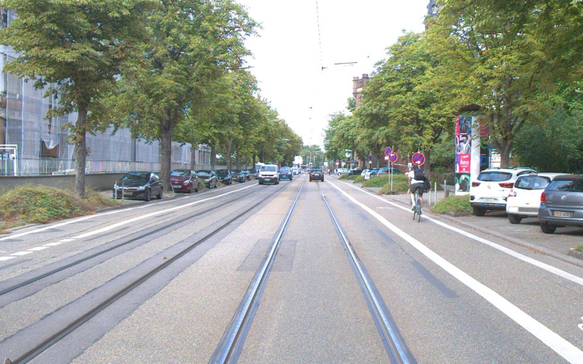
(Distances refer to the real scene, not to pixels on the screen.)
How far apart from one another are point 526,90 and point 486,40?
279 centimetres

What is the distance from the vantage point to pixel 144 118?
3610 cm

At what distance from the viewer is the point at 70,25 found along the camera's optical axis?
21.8m

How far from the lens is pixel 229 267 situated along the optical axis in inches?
388

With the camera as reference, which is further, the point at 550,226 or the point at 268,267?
the point at 550,226

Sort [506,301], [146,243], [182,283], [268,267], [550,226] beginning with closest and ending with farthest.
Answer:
[506,301], [182,283], [268,267], [146,243], [550,226]

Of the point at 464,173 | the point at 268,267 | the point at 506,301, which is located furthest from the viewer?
the point at 464,173

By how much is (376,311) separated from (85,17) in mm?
17855

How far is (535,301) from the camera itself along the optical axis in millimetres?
7530

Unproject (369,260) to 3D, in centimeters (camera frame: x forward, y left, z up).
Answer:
(1085, -133, -127)

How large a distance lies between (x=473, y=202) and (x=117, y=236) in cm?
1231

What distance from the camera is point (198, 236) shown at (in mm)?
14355

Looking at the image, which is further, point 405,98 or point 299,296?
point 405,98

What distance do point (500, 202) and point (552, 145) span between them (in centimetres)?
1268

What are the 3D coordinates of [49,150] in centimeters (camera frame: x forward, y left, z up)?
(5403, 2024, 253)

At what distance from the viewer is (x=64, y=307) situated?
709 centimetres

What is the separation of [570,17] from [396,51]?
96.1 feet

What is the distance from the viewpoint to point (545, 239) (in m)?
14.3

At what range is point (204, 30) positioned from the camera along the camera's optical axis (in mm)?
36664

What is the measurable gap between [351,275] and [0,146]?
42026 millimetres

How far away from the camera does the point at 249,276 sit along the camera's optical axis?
29.9 feet

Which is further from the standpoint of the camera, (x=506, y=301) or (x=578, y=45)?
(x=578, y=45)

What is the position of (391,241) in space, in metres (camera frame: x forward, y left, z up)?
(13.60, -2.13, -1.22)
